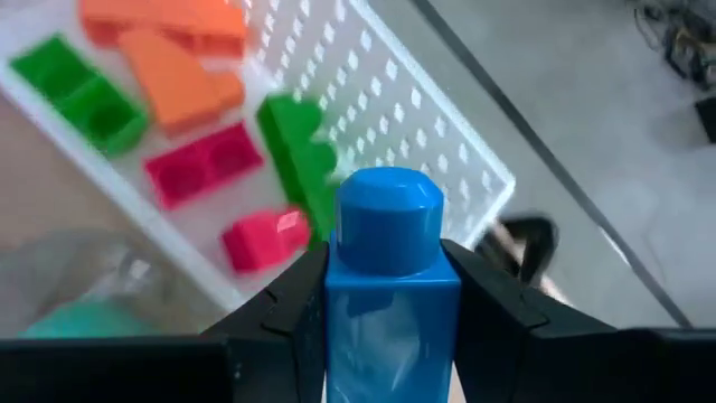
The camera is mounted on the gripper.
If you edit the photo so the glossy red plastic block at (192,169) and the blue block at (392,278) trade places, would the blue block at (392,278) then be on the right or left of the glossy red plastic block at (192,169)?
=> left
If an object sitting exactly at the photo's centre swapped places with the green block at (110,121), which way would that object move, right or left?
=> left
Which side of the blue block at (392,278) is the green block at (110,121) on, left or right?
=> left
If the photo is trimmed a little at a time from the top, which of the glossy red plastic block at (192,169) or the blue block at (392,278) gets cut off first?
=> the glossy red plastic block
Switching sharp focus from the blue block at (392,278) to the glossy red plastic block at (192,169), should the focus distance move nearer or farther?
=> farther
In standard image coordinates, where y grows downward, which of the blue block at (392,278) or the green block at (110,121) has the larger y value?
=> the blue block
